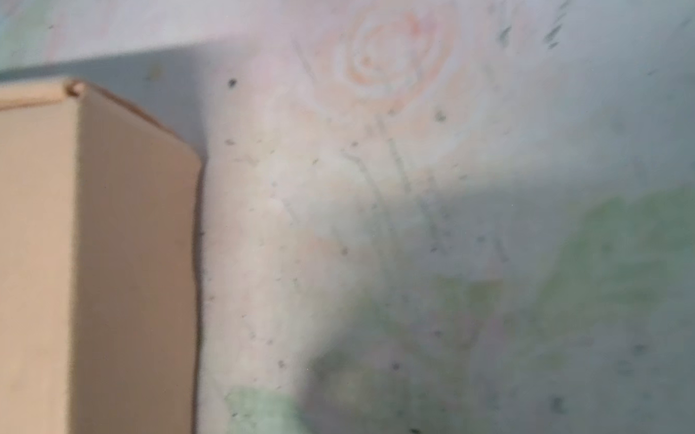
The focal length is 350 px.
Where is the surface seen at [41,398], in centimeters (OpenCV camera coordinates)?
(-7.2, 4.0, 8.0)

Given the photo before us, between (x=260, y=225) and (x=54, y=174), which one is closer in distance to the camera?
(x=54, y=174)

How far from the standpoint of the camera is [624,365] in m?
0.089

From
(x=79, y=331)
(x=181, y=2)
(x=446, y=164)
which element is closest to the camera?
(x=79, y=331)

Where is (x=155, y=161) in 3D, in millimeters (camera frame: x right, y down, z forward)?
(-57, -15, 110)

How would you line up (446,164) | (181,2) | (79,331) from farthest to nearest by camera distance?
1. (181,2)
2. (446,164)
3. (79,331)

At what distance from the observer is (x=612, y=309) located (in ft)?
0.303

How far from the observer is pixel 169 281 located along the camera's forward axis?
0.364 feet

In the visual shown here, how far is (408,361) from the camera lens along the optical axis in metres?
0.102

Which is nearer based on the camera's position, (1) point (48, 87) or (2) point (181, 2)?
(1) point (48, 87)

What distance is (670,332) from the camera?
8.8 cm

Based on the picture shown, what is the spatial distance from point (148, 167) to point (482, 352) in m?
0.112

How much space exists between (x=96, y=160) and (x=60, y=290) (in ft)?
0.103

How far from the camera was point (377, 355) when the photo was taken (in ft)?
0.344

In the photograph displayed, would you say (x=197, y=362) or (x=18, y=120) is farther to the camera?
(x=197, y=362)

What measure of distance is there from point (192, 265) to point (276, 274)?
32mm

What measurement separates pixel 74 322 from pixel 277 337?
0.054 meters

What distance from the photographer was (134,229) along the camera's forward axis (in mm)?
101

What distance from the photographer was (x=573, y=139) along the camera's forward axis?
10.3 cm

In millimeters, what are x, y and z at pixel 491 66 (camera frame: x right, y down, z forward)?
(46, -43, 113)

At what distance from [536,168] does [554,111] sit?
17 mm

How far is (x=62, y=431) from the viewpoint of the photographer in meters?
0.077

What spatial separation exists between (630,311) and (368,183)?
8.3 centimetres
